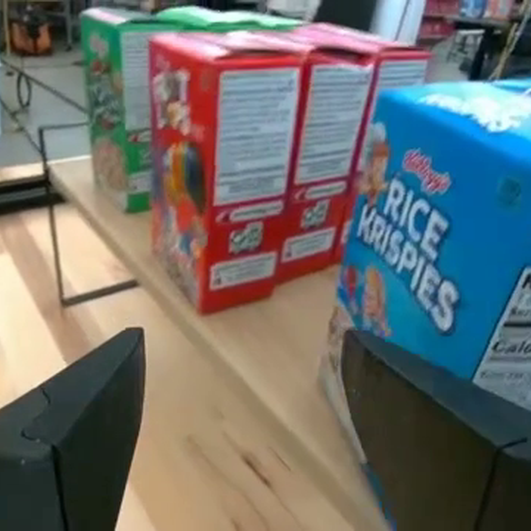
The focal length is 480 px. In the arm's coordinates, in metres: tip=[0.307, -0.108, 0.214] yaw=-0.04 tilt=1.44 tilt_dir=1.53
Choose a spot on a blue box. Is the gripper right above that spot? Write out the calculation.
Blue box: pixel (506, 257)
Going straight down, the gripper lands: below the image
Gap right in the image ≈ 0.060 m
Gap up in the image ≈ 0.012 m
Image right, in the arm's axes = (cos(yaw), sin(yaw)) = (cos(-0.04), sin(-0.04)) = (0.999, -0.040)
Image up, in the arm's axes = (-sin(yaw), cos(yaw)) = (0.040, 0.999)
Move = gap right × image right + gap up × image up = 0.060 × (0.999, -0.040) + 0.012 × (0.040, 0.999) = (0.060, 0.010) m
New position = tip + move = (0.307, -0.108) + (0.060, 0.010) = (0.367, -0.098) m
Distance to move = √(0.060² + 0.010²) = 0.061 m
Lined up (within 0.02 m)? 0.061 ≥ 0.02, so no
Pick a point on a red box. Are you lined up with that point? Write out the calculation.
Red box: pixel (397, 61)
Going straight down, the gripper lands: below the image
Gap right in the image ≈ 0.085 m
Gap up in the image ≈ 0.172 m
Image right, in the arm's axes = (cos(yaw), sin(yaw)) = (cos(-0.04), sin(-0.04)) = (0.999, -0.040)
Image up, in the arm's axes = (-sin(yaw), cos(yaw)) = (0.040, 0.999)
Move = gap right × image right + gap up × image up = 0.085 × (0.999, -0.040) + 0.172 × (0.040, 0.999) = (0.092, 0.168) m
New position = tip + move = (0.307, -0.108) + (0.092, 0.168) = (0.399, 0.060) m
Distance to move = √(0.092² + 0.168²) = 0.192 m
Lined up (within 0.02 m)? 0.192 ≥ 0.02, so no
